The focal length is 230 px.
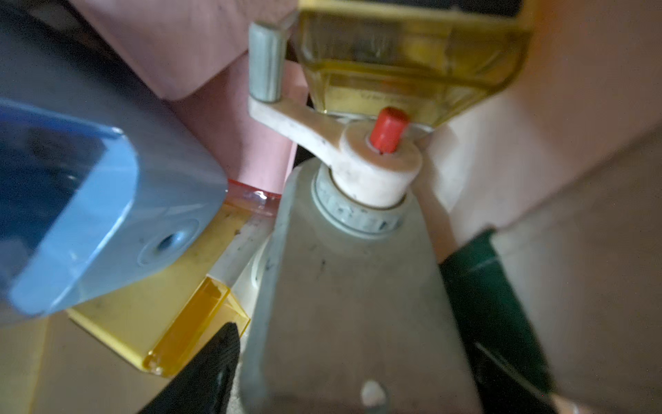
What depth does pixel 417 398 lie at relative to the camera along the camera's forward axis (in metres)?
0.05

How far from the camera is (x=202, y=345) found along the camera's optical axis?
0.350 feet

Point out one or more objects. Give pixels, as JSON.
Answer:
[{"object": "grey-green sharpener", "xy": [343, 304]}, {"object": "yellow sharpener", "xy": [137, 311]}]

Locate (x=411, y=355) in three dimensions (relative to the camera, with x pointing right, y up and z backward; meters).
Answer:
(0.022, -0.036, -0.058)

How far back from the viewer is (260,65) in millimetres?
71

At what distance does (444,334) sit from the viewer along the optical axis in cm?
6.4

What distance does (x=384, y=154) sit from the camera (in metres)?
0.07

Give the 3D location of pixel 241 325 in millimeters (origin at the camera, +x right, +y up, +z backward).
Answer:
(-43, -59, -120)

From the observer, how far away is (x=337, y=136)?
0.08 m

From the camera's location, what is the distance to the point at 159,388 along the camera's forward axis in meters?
0.16

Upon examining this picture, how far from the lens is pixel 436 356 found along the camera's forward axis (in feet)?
0.20
